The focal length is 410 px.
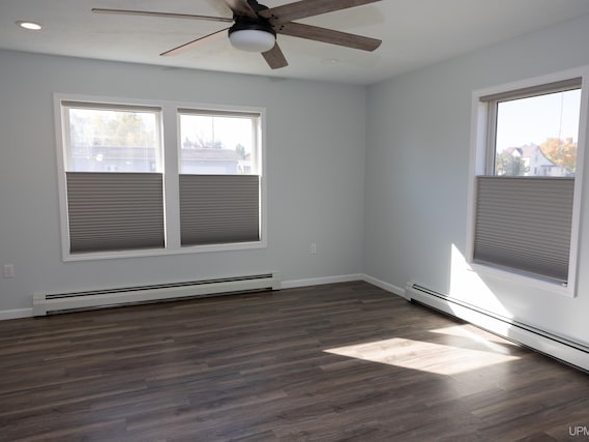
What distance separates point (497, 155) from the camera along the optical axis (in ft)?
12.3

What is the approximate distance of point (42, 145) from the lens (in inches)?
160

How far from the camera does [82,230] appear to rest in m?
4.28

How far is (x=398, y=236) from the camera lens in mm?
4901

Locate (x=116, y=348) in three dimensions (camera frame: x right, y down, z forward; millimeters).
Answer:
(-1448, 1035, 3392)

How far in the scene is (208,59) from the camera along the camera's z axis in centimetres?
406

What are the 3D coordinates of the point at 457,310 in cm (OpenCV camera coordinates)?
(156, 86, 397)

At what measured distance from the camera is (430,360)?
3.15m

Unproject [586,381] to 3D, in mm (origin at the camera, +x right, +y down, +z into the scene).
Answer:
(1983, 1090, 2796)

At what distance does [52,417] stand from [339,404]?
1.69 meters

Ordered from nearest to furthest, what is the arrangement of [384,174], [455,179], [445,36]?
[445,36]
[455,179]
[384,174]

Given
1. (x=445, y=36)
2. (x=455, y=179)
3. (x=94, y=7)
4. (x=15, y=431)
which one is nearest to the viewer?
(x=15, y=431)

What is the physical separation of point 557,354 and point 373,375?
140 cm

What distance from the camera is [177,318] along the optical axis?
4092 millimetres

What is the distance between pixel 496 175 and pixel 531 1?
1492 millimetres

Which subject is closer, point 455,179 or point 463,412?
point 463,412

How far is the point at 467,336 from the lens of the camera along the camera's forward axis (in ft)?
11.8

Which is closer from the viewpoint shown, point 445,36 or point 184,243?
point 445,36

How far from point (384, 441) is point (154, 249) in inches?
126

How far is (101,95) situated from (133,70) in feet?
1.34

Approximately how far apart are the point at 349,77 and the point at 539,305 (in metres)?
3.10

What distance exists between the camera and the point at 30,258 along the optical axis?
13.5ft

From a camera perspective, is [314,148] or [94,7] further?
[314,148]
